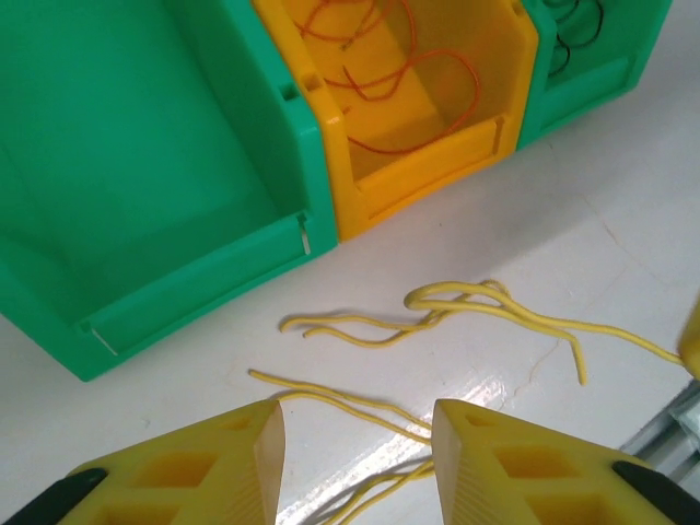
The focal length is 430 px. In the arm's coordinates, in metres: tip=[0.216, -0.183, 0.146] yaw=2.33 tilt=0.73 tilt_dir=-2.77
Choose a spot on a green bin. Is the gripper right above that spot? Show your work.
Green bin: at (198, 296)
Going straight down, the gripper lands at: (275, 386)
Gap right in the picture: about -0.037 m
Gap up in the picture: about 0.038 m
Picture right, in the arm's axes = (cos(yaw), sin(yaw)) = (cos(2.33), sin(2.33)) = (-0.688, 0.725)
Picture up, in the arm's axes = (-sin(yaw), cos(yaw)) = (-0.725, -0.688)
Move = gap right * picture right + gap up * picture up = -0.037 * (-0.688, 0.725) + 0.038 * (-0.725, -0.688) = (-0.002, -0.053) m
Goal = tip + move = (0.216, -0.183) + (-0.002, -0.053) = (0.214, -0.236) m
Distance to move = sqrt((-0.002)^2 + (-0.053)^2) = 0.053 m
Lined up (within 0.02 m)? 0.053 >= 0.02, so no
